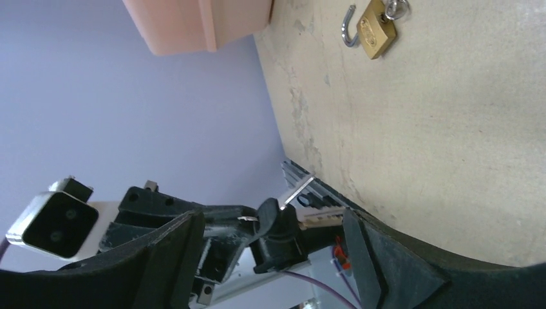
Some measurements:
Robot, is the padlock under 10 centimetres from your finger tips?
Answer: No.
